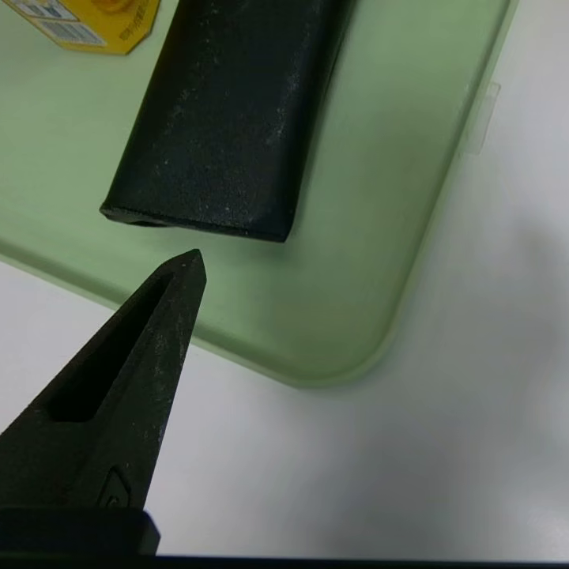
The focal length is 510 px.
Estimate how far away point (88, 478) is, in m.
0.066
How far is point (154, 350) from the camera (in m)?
0.089
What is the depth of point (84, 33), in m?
0.234
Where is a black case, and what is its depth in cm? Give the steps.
Position in the image: (211, 167)
Endpoints: (148, 87), (312, 132)
Size in the image = sqrt((312 - 148)^2 + (132 - 87)^2) = 170 px
Physical size: about 6.6 cm
Depth = focal length * physical size / size in the image = 510 * 6.6 / 170 = 19.8 cm
